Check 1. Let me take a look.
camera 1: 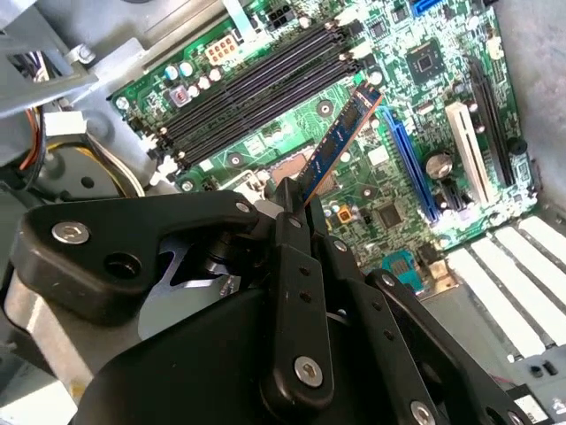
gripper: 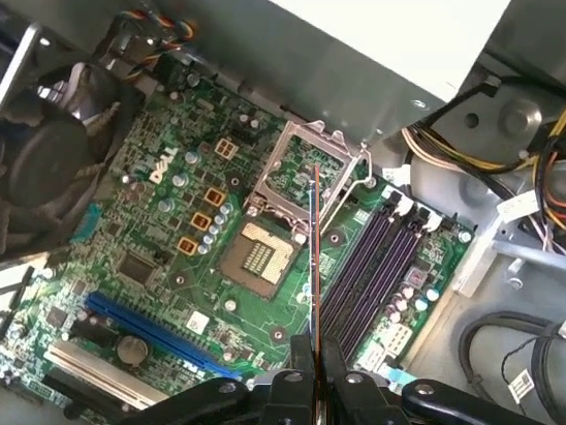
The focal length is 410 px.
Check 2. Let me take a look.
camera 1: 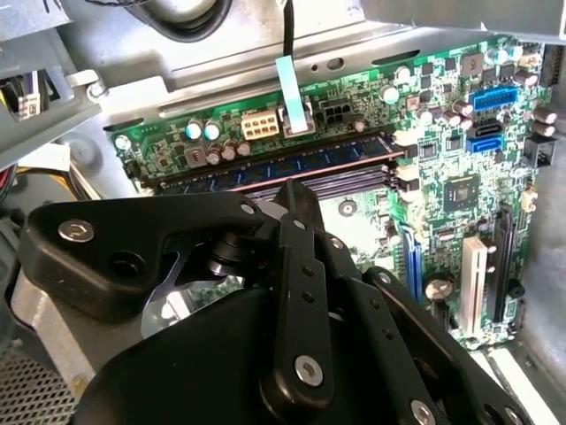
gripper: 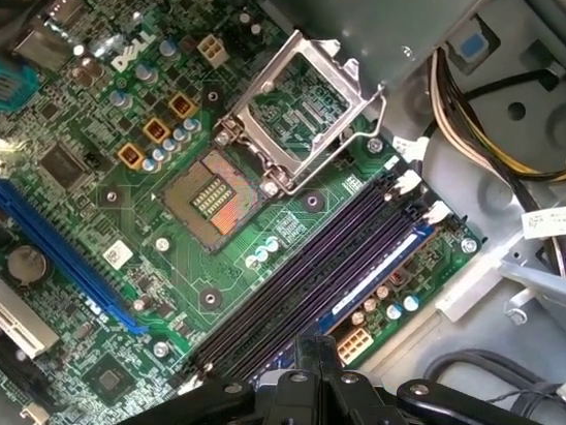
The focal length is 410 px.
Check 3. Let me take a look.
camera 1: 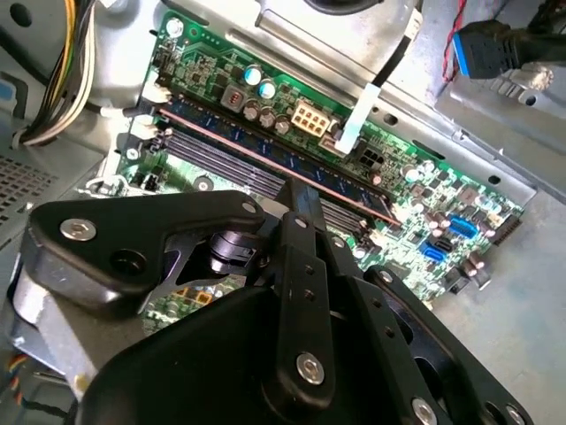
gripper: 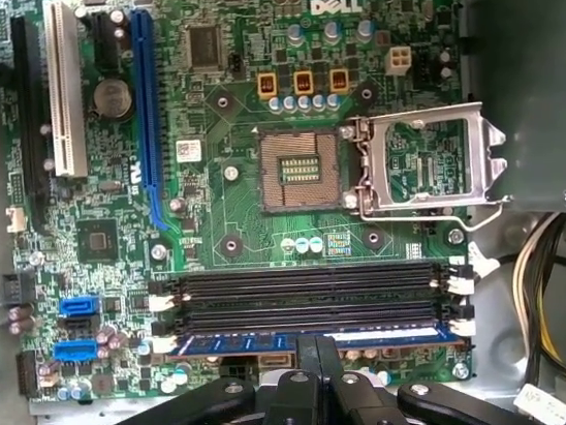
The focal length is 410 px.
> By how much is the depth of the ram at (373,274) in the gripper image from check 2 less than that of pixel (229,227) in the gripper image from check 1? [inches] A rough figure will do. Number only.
3
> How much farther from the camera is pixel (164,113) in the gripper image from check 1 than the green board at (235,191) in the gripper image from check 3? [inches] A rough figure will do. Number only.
2
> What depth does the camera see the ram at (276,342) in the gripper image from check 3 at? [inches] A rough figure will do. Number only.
8
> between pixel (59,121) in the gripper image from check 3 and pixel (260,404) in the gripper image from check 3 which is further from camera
pixel (59,121) in the gripper image from check 3
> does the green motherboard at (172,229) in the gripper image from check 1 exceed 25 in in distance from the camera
nope
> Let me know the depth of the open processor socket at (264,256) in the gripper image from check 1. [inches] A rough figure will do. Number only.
11
